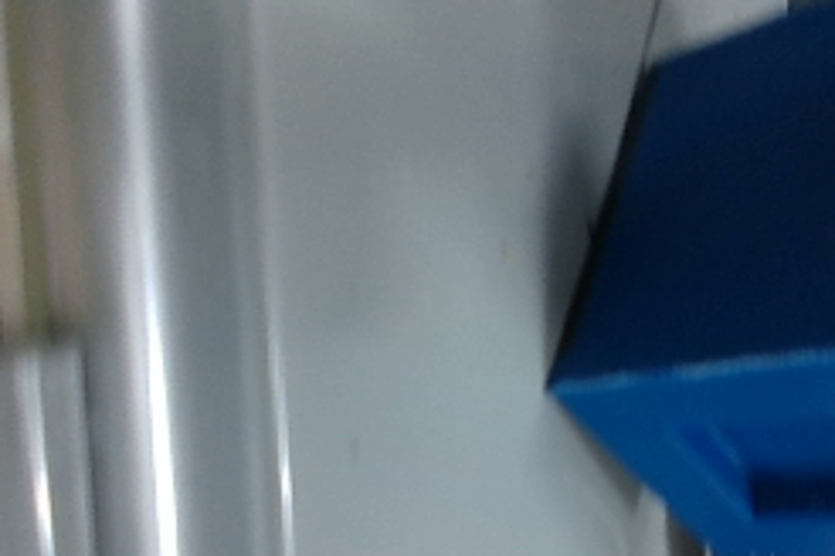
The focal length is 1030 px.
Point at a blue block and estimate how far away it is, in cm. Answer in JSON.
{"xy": [819, 266], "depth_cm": 9.6}
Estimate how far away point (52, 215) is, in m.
0.06
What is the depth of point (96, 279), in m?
0.06
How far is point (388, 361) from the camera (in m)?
0.08
